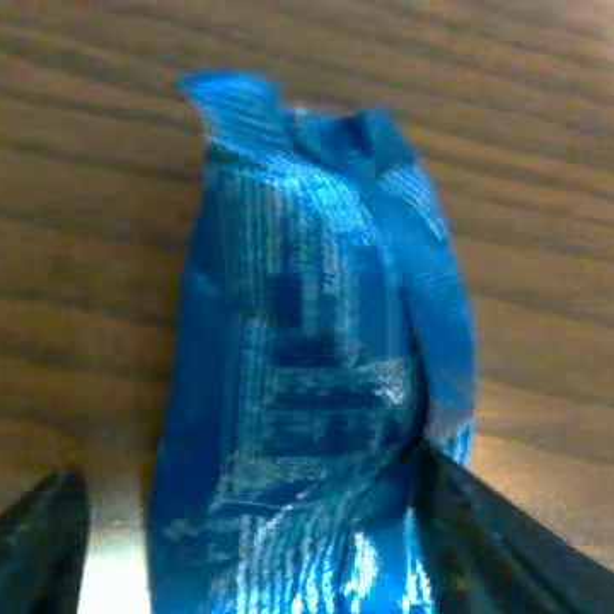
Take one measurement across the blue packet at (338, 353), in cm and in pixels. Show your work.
Real span ≈ 4.9 cm
Edges: (178, 342), (473, 363)
Span in pixels = √((473 − 178)² + (363 − 342)²) = 296 px
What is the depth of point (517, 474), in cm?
12.7
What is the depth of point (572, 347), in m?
0.13
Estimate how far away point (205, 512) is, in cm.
8.5
